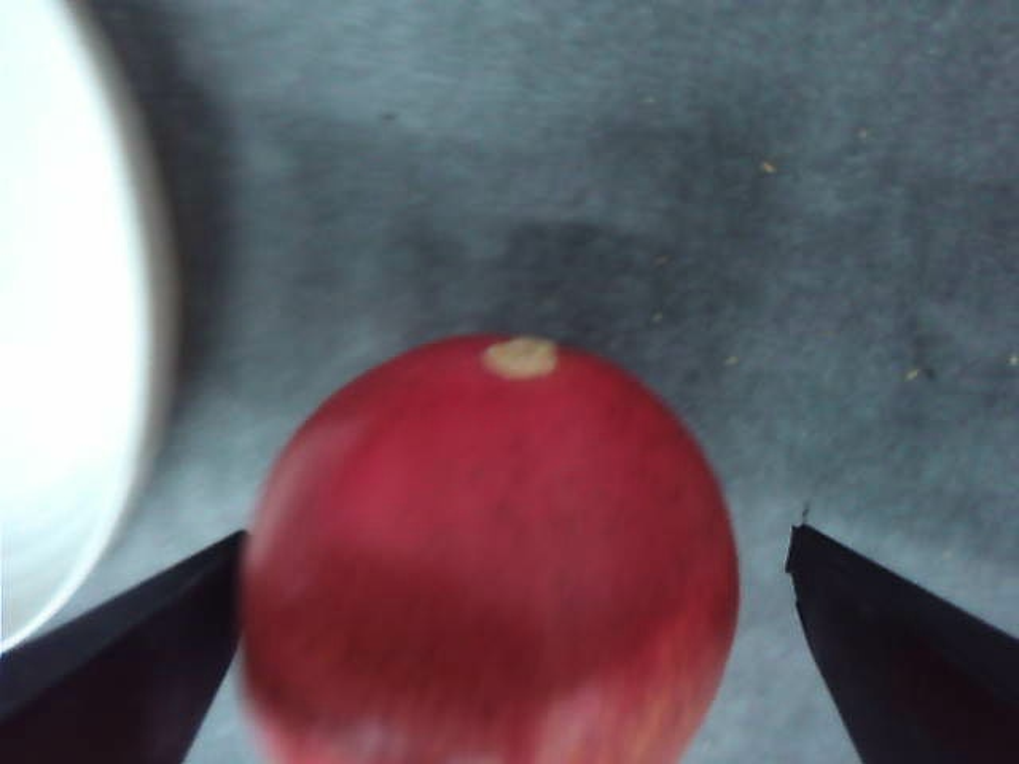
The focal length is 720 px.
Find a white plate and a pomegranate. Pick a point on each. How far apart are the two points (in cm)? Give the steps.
White plate: at (64, 352), depth ≈ 17.7 cm
Pomegranate: at (486, 557), depth ≈ 8.5 cm
Gap in the image plane ≈ 11.1 cm
Depth gap = 17.7 - 8.5 = 9.2 cm
Straight-line distance = √(gap in the image plane² + depth gap²) = √(11.1² + 9.2²) = 14.4 cm
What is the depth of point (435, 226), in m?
0.149
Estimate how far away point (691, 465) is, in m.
0.105
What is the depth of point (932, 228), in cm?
12.6
